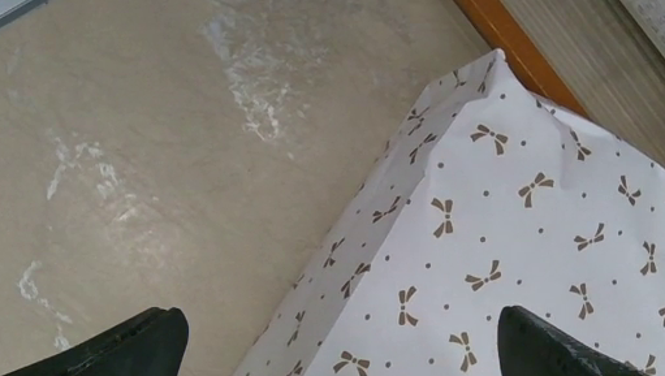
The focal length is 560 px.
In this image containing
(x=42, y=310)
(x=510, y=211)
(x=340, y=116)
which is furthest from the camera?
(x=340, y=116)

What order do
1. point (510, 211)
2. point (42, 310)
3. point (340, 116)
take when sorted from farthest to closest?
point (340, 116) → point (42, 310) → point (510, 211)

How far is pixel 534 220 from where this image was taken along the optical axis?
25.6cm

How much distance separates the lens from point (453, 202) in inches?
9.95

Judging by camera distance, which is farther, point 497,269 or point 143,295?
point 143,295

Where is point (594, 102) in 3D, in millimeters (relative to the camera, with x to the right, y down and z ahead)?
(175, -57, 367)

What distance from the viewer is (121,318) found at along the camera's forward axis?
28.5 cm

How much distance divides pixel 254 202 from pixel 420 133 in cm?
9.8

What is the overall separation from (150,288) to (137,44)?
0.421ft

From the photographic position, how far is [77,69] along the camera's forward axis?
0.299 m

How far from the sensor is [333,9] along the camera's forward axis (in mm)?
337

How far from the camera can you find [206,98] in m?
0.312

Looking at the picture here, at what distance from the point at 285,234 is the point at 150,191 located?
0.074 metres

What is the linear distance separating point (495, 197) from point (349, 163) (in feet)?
0.323

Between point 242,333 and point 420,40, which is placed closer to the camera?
point 242,333

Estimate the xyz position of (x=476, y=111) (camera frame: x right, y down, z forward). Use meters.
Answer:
(0.067, -0.035, 0.257)

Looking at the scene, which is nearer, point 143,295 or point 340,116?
point 143,295

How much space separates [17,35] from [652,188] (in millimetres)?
332

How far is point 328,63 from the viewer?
0.331m

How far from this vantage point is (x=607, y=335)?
0.865 feet

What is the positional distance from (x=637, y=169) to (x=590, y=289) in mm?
66

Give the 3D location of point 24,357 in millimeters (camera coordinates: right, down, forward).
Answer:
(-148, 82, 272)

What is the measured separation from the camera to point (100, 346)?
109 mm
